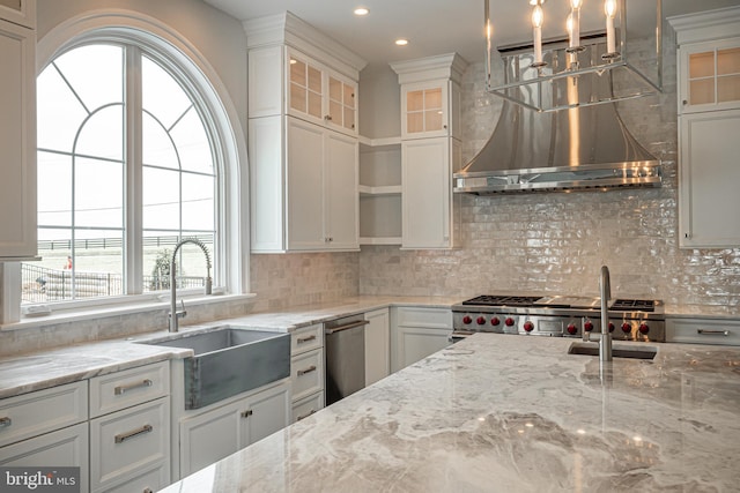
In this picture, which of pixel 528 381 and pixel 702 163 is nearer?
pixel 528 381

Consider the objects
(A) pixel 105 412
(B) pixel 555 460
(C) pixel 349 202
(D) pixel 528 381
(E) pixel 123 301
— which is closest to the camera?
(B) pixel 555 460

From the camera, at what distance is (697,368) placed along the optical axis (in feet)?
7.14

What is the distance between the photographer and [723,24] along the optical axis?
4.07 meters

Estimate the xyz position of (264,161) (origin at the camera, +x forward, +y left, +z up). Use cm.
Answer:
(420, 74, 60)

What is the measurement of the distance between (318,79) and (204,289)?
180cm

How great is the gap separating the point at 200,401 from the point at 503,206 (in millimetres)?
3208

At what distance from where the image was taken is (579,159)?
4.27 meters

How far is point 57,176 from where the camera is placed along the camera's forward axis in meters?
3.04

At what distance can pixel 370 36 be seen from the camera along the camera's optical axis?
14.9 feet

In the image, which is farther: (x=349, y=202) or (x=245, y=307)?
(x=349, y=202)

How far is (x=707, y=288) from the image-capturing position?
4406 millimetres

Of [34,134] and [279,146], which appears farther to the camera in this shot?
[279,146]

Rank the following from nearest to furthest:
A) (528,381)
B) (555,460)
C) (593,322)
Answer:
(555,460) < (528,381) < (593,322)

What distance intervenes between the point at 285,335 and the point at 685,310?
272 centimetres

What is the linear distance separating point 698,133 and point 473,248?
76.3 inches

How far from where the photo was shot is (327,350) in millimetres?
3988

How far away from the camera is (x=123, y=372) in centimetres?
249

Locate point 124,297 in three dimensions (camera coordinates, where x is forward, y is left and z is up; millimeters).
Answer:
(3383, 1387, -287)

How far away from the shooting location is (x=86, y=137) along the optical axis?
3209mm

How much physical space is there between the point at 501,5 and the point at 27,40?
2.84 metres

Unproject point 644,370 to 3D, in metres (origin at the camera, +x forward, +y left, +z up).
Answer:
(2.16, -0.99, -0.45)

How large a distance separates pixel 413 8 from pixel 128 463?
320cm
